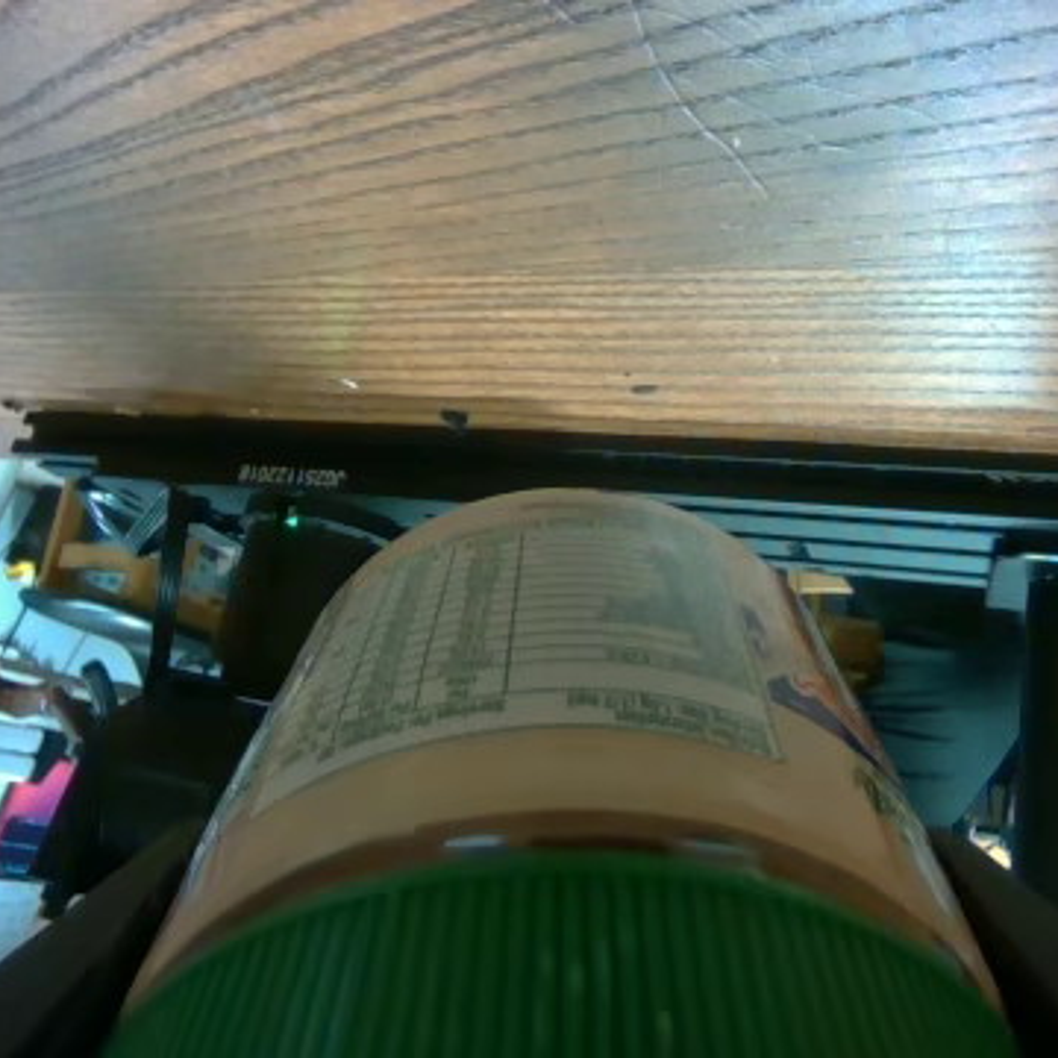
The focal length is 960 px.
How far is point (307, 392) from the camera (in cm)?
31.7
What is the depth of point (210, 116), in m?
0.195
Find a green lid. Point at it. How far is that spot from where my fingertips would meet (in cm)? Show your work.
Where the fingertips would meet: at (591, 875), depth ≈ 9.5 cm
Green lid: at (521, 953), depth ≈ 5.5 cm
Forward = object depth - fingertip depth = 5.5 - 9.5 = -4.0 cm
Right of the fingertips ≈ -0.4 cm
Down from the fingertips ≈ -1.0 cm
Total distance = sqrt(forward^2 + right^2 + down^2) = sqrt((-4.0)^2 + (-0.4)^2 + (-1.0)^2) = 4.1 cm
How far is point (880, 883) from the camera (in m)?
0.066
